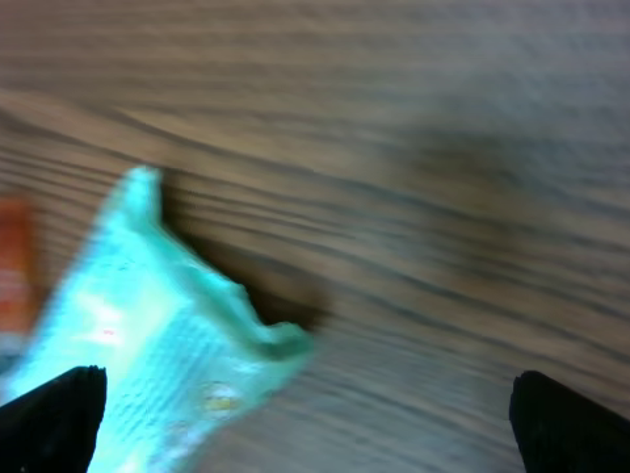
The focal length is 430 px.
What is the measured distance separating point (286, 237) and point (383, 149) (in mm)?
40

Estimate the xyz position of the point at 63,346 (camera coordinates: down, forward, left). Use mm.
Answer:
(36, 137, 82)

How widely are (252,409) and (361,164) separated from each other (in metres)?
0.090

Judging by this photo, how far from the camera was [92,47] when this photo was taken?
149mm

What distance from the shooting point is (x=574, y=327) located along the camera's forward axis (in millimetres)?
113

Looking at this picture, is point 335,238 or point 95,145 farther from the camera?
point 95,145

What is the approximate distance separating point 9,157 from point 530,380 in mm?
193

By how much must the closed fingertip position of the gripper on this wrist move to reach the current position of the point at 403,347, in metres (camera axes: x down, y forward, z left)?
(-0.001, 0.033, -0.028)

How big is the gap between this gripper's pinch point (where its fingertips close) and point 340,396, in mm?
45

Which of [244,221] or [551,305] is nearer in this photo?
[551,305]

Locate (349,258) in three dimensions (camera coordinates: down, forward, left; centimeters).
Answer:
(0.7, 12.9, -1.1)

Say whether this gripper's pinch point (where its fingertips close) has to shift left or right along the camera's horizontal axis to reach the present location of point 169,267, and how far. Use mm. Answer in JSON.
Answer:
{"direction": "left", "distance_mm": 40}

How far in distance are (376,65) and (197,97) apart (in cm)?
5.9

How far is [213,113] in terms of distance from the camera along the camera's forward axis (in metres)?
0.137

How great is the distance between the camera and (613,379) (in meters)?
0.112

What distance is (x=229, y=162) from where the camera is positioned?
0.138 metres

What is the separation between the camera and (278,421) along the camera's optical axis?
0.471 feet

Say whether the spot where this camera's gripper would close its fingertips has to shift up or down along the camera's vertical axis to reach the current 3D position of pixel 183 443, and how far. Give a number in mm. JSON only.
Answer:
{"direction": "down", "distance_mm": 27}

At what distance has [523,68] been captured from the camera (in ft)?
0.359

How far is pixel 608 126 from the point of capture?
10.6cm

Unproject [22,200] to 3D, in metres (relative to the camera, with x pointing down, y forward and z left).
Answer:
(-0.014, 0.162, 0.113)

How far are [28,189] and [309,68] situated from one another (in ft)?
0.399

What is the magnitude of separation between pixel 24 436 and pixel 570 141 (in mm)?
133

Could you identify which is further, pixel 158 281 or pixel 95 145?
pixel 95 145

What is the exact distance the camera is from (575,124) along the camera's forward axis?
0.108 m
